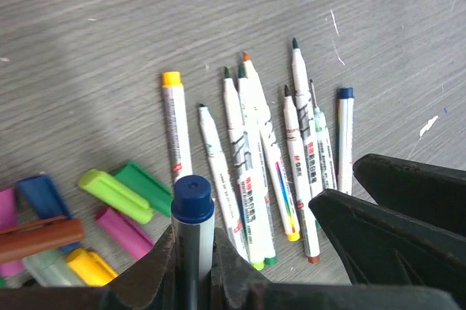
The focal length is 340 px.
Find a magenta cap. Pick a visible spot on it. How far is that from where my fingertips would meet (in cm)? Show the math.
Where the fingertips would meet: at (192, 231), depth ≈ 14.9 cm
Magenta cap: at (121, 227), depth ≈ 18.2 cm
Forward = object depth - fingertip depth = 18.2 - 14.9 = 3.3 cm
Right of the fingertips ≈ -3.9 cm
Down from the fingertips ≈ 0.2 cm
Total distance = √(forward² + right² + down²) = √(3.3² + (-3.9)² + 0.2²) = 5.1 cm
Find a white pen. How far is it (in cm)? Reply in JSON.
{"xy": [295, 143], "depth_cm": 22.7}
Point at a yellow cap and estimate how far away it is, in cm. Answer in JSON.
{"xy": [169, 76], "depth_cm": 17.7}
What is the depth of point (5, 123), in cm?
15.5
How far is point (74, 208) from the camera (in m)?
0.177
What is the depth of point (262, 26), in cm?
20.6
